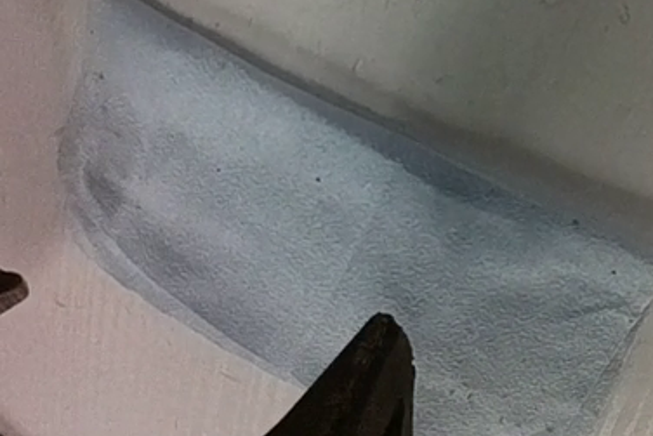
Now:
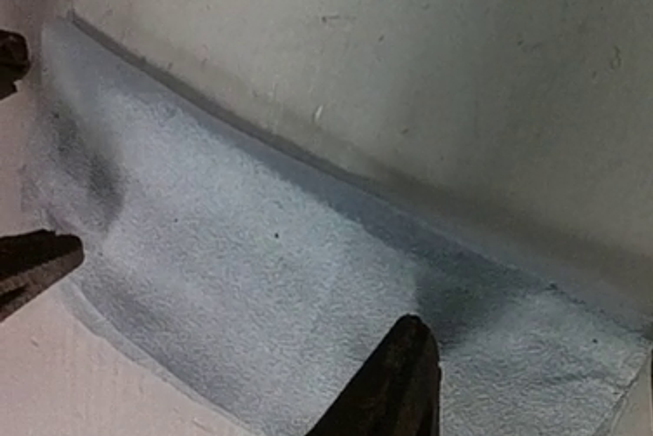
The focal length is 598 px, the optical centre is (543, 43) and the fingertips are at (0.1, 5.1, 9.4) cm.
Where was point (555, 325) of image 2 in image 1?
[575, 260]
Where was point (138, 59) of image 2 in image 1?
[185, 20]
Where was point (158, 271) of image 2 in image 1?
[197, 221]
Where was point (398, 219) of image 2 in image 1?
[435, 160]
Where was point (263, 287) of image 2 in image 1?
[301, 230]
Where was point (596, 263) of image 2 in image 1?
[612, 199]
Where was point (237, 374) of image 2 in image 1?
[270, 318]
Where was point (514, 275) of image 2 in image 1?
[540, 211]
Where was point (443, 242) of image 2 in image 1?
[476, 180]
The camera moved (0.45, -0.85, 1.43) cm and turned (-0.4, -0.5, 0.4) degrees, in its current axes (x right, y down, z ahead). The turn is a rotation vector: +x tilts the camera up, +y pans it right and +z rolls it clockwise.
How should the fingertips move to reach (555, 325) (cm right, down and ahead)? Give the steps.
Same point in image 1: (575, 260)
Lens distortion: too large to triangulate
Estimated depth ≈ 9.7 cm
Right of the camera ≈ 0.2 cm
Down from the camera ≈ 5.0 cm
From the fingertips = (right, down, depth) - fingertips = (0.2, 5.0, 9.7) - (0.1, 5.1, 9.4) = (0.1, -0.1, 0.3) cm
Between the fingers? yes
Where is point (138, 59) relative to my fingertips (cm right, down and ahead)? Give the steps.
Same point in image 1: (185, 20)
Lens distortion: too large to triangulate
Estimated depth ≈ 10.5 cm
Right of the camera ≈ -8.4 cm
Down from the camera ≈ 0.4 cm
From the fingertips = (right, down, depth) - fingertips = (-8.4, 0.4, 10.5) - (0.1, 5.1, 9.4) = (-8.5, -4.7, 1.1) cm
Between the fingers? no
